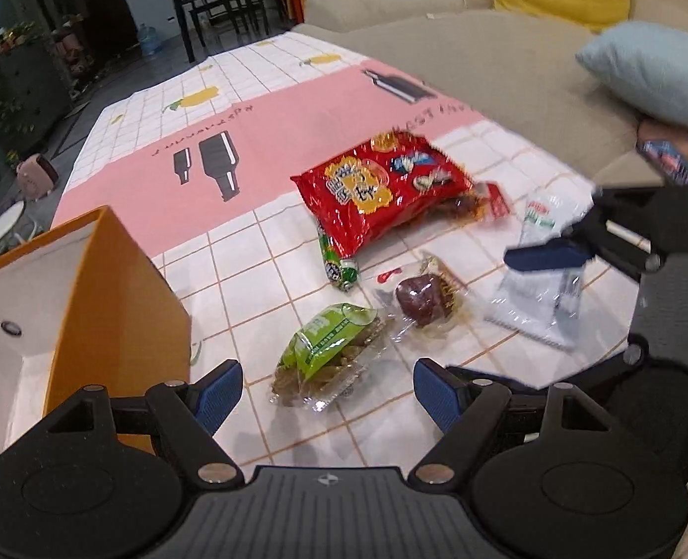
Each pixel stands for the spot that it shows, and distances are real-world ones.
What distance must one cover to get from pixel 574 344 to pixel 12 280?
0.399 m

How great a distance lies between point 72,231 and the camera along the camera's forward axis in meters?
0.184

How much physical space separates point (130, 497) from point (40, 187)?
7.056ft

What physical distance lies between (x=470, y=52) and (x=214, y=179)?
0.490m

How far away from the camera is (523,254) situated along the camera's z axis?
7.17 inches

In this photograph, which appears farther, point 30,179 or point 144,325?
point 30,179

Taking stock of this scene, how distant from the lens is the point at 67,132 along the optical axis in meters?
2.225

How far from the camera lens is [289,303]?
262 mm

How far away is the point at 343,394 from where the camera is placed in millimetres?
213

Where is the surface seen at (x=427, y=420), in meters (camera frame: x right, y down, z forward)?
(0.047, 0.079, 0.194)

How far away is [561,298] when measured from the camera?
0.214 metres

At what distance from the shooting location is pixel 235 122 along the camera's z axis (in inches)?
18.88

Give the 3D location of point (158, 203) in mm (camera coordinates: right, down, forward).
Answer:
(-213, -88, 382)

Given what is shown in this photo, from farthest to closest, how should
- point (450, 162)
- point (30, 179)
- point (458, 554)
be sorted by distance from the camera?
point (30, 179), point (450, 162), point (458, 554)

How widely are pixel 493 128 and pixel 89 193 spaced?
55.4 cm

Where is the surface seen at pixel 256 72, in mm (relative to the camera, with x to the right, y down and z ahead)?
(-165, -403, 626)

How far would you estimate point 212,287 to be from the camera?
0.934 feet

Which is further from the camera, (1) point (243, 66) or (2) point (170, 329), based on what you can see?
(1) point (243, 66)

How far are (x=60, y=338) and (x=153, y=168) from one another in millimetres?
395

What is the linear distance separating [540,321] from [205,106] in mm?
592

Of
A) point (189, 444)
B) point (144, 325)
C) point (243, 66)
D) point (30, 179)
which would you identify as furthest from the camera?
point (30, 179)

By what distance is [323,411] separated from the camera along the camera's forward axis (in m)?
0.208

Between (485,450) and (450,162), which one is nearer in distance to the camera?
(485,450)
